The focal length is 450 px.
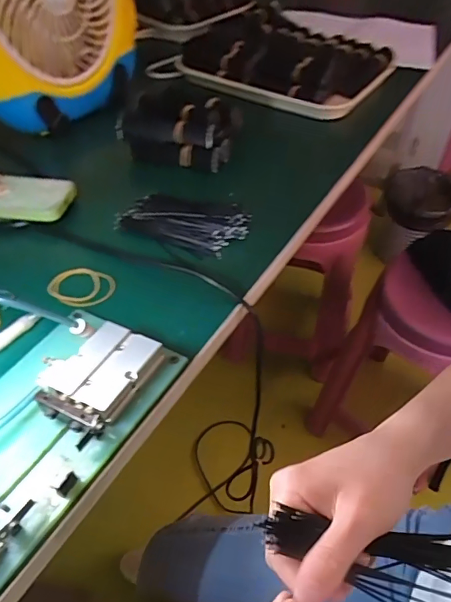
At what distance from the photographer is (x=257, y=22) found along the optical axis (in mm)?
838

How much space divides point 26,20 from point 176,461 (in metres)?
0.84

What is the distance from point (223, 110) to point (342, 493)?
0.54 meters

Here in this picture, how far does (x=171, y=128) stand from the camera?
61.1cm

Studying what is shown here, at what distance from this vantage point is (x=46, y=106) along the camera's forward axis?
659 mm

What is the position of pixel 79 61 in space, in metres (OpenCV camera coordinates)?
(-0.181, -0.282, 0.678)

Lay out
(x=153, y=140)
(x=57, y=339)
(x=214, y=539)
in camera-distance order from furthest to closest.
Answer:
(x=153, y=140) > (x=214, y=539) > (x=57, y=339)

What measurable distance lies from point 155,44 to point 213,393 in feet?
2.34

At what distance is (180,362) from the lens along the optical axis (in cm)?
38.0

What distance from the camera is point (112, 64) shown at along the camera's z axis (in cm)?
70.9

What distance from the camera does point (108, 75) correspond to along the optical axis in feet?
2.31

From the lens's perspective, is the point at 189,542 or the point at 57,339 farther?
the point at 189,542

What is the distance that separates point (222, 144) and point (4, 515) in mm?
490

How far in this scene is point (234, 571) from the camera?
0.46 m

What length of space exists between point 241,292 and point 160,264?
0.09 m

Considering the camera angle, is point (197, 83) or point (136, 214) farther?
point (197, 83)

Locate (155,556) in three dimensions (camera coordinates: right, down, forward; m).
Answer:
(-0.086, 0.315, 0.498)

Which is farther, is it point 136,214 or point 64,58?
point 64,58

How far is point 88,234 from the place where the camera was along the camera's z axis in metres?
0.53

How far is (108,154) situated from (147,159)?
0.11 metres

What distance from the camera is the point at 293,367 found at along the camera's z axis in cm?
127.4

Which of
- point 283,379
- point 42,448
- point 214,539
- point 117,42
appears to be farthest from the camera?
point 283,379

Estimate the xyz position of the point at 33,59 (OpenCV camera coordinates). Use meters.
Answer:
(-0.228, -0.270, 0.650)
